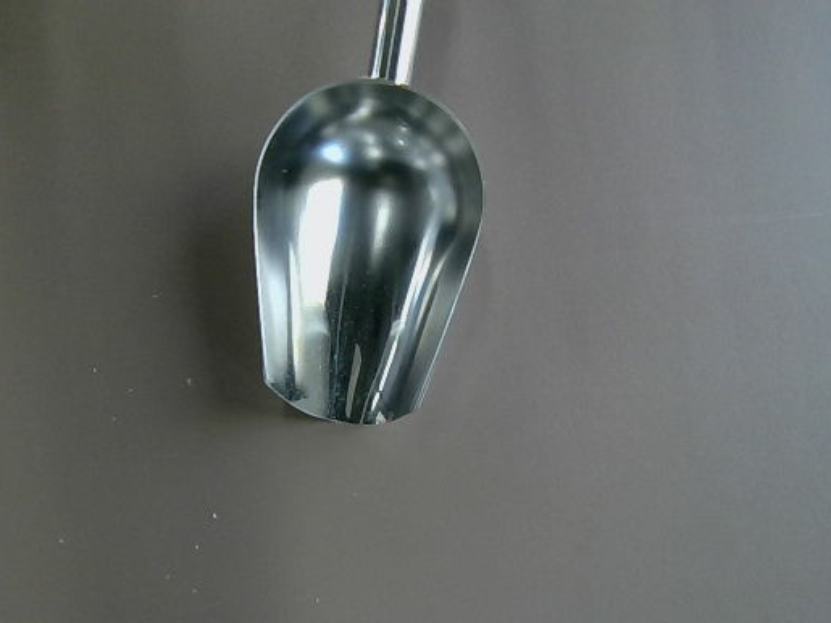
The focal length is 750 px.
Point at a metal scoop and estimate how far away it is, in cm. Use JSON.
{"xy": [363, 260], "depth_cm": 33.3}
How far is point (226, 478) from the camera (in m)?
0.348
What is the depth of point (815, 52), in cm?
37.1
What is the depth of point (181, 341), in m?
0.350
